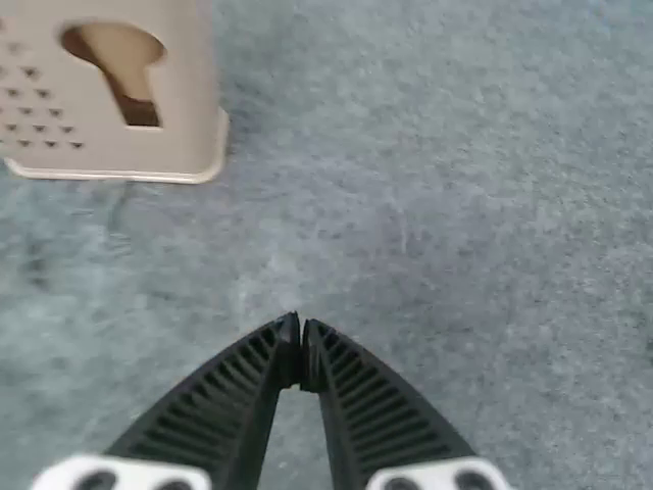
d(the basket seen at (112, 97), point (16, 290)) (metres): 0.134
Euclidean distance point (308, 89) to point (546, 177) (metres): 0.191
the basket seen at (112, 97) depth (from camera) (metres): 0.251
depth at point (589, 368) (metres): 0.281
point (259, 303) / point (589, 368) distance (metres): 0.204
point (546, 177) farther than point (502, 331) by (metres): 0.052
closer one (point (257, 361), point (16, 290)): point (257, 361)
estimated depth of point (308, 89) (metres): 0.365
